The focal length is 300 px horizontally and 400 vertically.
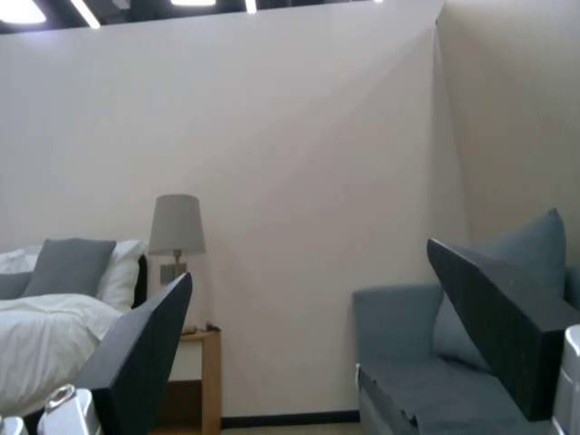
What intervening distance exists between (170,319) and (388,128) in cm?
198.7

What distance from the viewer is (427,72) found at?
194.2 cm

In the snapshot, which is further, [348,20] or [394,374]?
[348,20]

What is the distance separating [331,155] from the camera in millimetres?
1912

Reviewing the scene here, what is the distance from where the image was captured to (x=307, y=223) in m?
1.865

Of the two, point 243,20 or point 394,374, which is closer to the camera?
point 394,374

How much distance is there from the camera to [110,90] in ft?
6.735

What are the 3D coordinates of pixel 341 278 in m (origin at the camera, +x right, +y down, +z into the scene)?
(0.315, 0.290, 1.806)

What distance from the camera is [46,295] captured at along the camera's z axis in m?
1.316

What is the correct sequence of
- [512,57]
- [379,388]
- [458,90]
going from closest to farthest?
[379,388], [512,57], [458,90]

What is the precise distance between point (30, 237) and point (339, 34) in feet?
7.521

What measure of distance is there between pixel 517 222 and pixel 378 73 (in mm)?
1048

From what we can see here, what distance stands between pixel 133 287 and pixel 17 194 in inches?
40.47

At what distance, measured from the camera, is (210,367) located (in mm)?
1559

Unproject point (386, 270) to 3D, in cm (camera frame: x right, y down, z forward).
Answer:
(59.4, 25.4, 179.7)

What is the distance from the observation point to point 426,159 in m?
1.876

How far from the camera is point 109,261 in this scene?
166.4 centimetres

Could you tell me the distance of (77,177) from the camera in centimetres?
198.0

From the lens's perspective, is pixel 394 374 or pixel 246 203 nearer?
pixel 394 374

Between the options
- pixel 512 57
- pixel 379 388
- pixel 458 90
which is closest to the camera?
pixel 379 388

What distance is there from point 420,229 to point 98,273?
1856 mm

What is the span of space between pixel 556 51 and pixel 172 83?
80.99 inches

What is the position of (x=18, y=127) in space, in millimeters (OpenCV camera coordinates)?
(-1885, -462, 2044)
